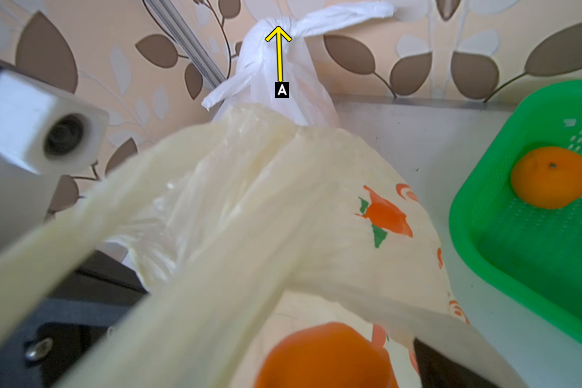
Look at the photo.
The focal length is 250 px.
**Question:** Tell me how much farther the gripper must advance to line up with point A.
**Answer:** 0.347 m

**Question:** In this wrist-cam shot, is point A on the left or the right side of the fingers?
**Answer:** left

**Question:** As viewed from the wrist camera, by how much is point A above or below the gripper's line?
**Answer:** up: 0.129 m

